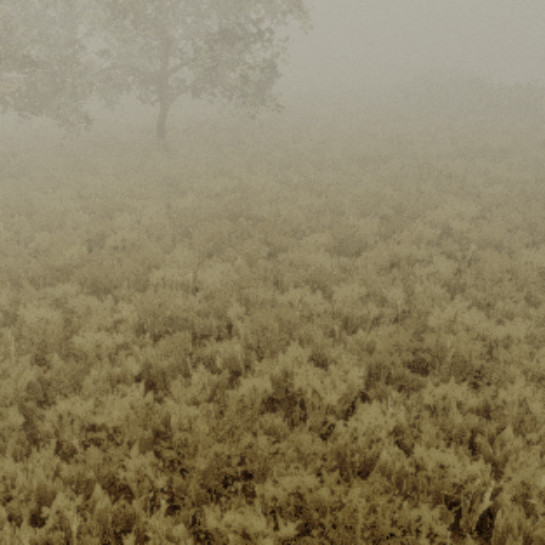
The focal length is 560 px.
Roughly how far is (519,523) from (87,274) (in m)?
6.07

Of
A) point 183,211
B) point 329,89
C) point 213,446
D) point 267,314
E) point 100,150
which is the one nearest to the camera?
point 213,446

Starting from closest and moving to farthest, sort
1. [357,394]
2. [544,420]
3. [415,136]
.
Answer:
[544,420] < [357,394] < [415,136]

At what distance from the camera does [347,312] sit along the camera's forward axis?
26.0 ft

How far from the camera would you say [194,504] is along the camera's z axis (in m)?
5.05

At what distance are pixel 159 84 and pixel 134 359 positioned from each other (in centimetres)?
1407

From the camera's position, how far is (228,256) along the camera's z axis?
9949 mm

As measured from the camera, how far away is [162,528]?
14.3ft

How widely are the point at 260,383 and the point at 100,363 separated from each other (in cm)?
199

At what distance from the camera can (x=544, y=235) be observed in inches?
437

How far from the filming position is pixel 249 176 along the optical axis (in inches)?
596

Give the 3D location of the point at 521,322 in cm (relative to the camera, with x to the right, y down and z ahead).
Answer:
(319, 60, 787)

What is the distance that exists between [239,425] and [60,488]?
173 cm

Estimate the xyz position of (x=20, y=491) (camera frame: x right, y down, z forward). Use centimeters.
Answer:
(-215, 183, 468)

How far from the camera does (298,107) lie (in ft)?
102

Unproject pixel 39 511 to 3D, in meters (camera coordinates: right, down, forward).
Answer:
(-2.00, 2.00, 4.74)

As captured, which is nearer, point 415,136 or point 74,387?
point 74,387

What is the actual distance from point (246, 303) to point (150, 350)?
6.75 feet

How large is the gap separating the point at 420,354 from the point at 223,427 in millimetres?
2671

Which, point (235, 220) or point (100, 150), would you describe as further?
point (100, 150)

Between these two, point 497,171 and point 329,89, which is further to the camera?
point 329,89

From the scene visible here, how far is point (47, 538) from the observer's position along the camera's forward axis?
4.35m

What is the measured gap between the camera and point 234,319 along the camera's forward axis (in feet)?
25.5
